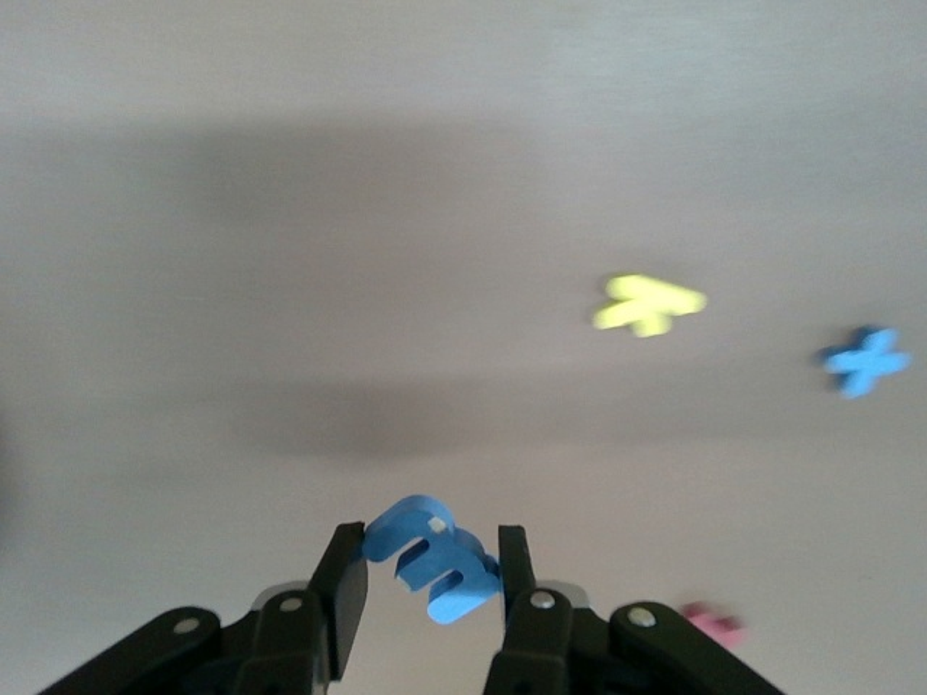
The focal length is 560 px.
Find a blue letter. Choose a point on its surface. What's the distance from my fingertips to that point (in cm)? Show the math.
Where the fingertips would meet: pixel (429, 553), depth ≈ 16.4 cm
Blue letter: pixel (433, 556), depth ≈ 15.3 cm
Ahead = object depth - fingertip depth = 15.3 - 16.4 = -1.1 cm
Right of the fingertips ≈ 0.2 cm
Down from the fingertips ≈ -0.3 cm
Straight-line distance = sqrt(ahead^2 + right^2 + down^2) = sqrt((-1.1)^2 + 0.2^2 + (-0.3)^2) = 1.2 cm
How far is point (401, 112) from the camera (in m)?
0.195
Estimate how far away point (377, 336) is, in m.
0.227
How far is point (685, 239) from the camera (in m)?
0.214
